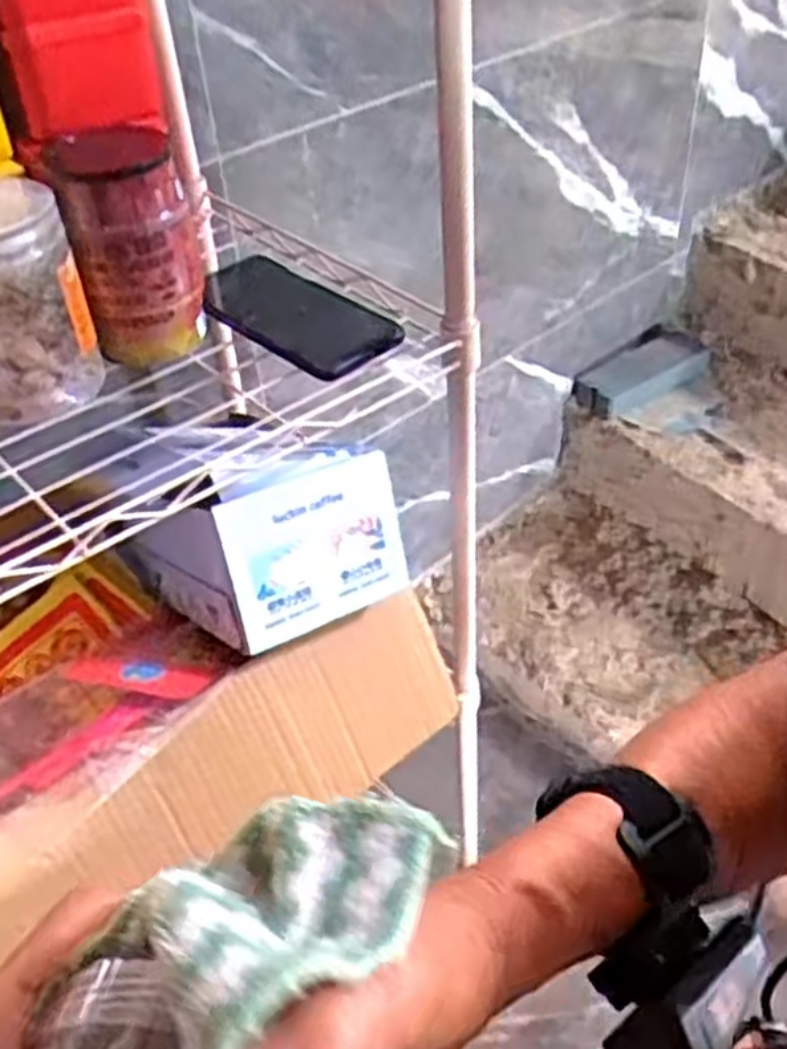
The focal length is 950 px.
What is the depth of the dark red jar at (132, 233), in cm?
60.8
